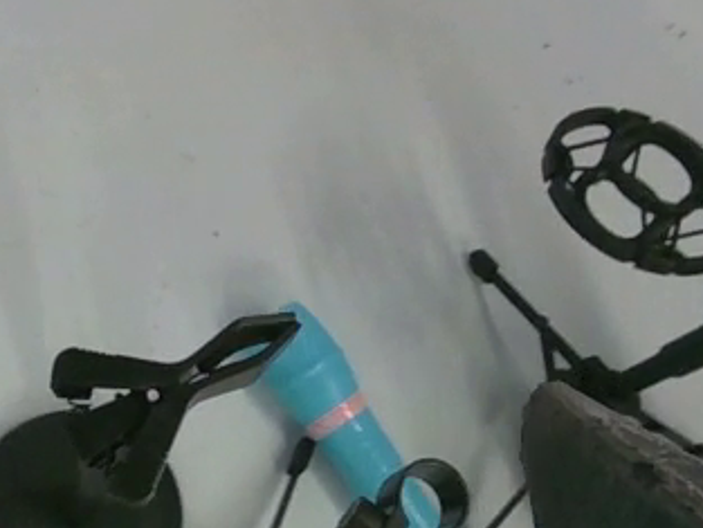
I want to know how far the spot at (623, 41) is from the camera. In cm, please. 78.0 cm
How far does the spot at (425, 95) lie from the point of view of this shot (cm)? 68.3 cm
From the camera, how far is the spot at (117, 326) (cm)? 53.1 cm
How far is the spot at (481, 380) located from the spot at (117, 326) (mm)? 226 mm
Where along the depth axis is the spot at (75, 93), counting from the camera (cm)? 58.1 cm
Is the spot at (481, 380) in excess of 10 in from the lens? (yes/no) yes
